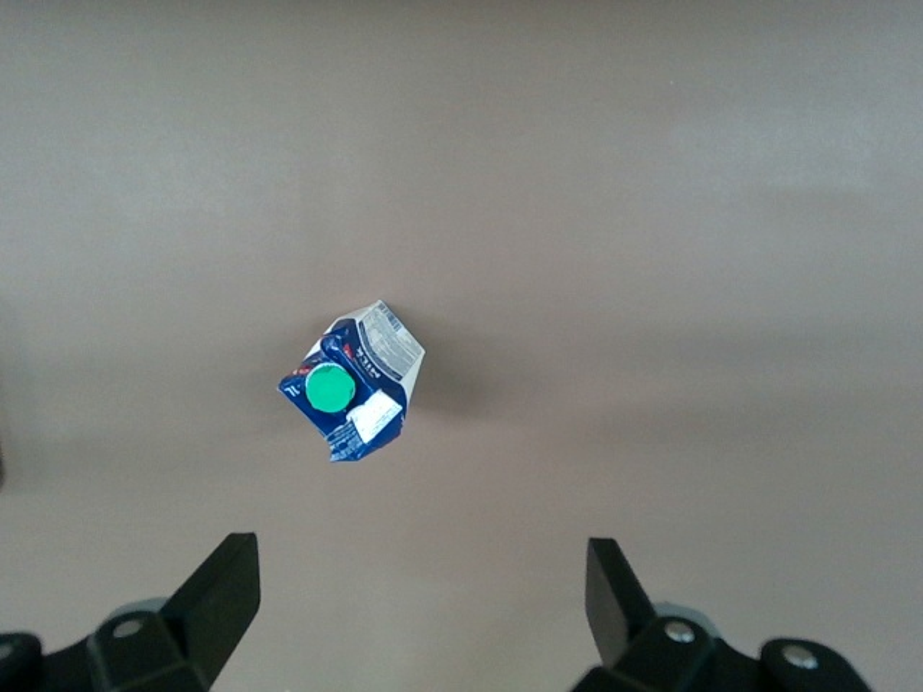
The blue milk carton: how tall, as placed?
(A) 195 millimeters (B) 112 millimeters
A

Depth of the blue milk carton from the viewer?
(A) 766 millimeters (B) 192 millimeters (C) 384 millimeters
C

